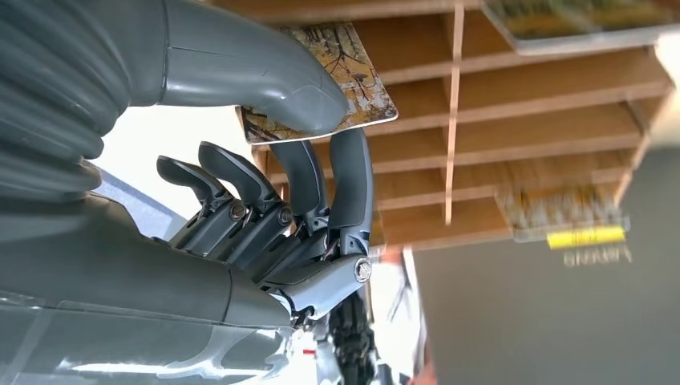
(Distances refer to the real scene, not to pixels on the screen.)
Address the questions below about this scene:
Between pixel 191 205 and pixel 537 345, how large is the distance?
0.40 meters

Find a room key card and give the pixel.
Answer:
[357,93]

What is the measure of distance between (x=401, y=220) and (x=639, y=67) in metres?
0.14

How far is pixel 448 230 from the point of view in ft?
0.70

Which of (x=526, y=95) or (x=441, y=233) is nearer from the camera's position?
(x=526, y=95)

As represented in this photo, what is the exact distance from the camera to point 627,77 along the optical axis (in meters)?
0.16

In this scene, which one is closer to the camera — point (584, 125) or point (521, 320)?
point (584, 125)

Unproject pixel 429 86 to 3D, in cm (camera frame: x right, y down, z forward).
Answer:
(4.5, -5.5, 17.0)

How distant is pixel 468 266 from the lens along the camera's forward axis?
1.147ft

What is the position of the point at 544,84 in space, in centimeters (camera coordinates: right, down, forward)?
(9.8, -5.3, 16.3)

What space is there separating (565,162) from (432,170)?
7.2cm

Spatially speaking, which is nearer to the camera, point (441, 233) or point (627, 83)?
point (627, 83)

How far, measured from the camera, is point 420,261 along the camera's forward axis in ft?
1.19

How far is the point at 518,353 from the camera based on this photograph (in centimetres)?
29.0

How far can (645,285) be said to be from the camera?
0.994ft

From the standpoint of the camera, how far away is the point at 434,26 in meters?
0.16

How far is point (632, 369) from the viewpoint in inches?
10.49

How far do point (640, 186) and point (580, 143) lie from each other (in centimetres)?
27.4
